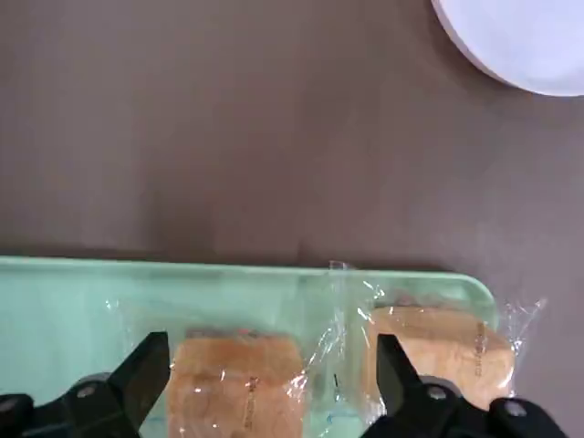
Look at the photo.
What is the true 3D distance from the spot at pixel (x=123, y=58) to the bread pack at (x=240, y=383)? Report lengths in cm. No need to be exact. 18 cm
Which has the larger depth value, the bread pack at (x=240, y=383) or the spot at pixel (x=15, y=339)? the spot at pixel (x=15, y=339)
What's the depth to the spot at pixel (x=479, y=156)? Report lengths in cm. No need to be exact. 23 cm
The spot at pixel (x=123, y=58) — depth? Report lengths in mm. 193 mm
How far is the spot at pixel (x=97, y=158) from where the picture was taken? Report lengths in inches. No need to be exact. 8 in
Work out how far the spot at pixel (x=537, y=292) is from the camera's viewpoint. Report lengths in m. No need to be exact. 0.25 m
